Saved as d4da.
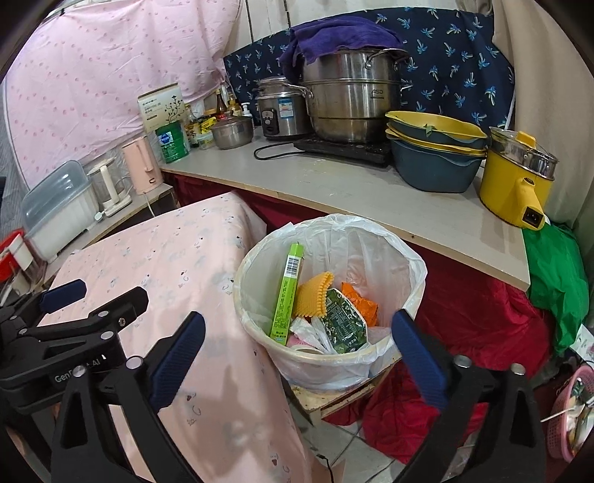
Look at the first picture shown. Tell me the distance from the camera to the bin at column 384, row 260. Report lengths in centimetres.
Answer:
35.3
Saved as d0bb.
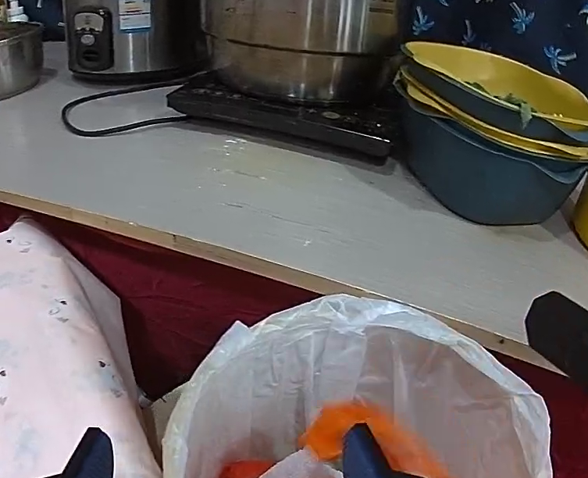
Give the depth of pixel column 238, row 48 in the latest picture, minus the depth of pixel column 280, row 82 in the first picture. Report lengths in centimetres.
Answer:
-12.4
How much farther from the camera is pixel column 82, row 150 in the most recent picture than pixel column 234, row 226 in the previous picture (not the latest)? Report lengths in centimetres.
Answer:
7.8
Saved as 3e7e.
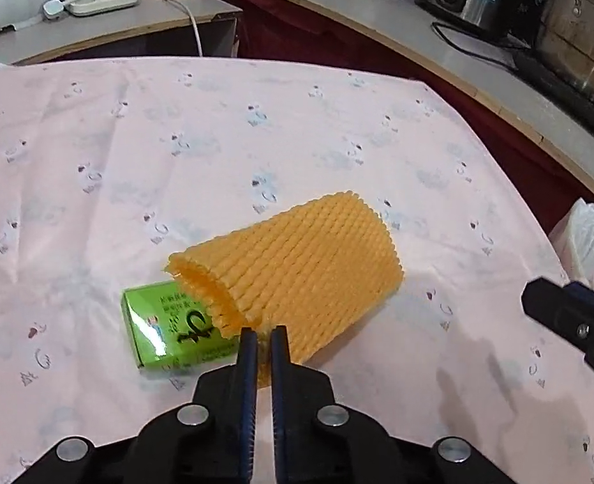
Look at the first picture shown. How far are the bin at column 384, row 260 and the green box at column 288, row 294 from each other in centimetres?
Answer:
16.2
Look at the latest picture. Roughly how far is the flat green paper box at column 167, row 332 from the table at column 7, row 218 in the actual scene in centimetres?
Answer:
17.2
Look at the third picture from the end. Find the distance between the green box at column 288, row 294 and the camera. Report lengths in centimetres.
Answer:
34.9
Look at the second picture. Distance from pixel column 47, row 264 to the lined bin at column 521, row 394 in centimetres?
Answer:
41.0
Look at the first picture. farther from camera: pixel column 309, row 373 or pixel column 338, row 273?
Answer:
pixel column 338, row 273
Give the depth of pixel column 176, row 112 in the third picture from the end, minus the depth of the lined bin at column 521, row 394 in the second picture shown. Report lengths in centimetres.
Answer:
51.4
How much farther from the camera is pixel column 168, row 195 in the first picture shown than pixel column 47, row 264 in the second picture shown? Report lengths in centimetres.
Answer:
41.6
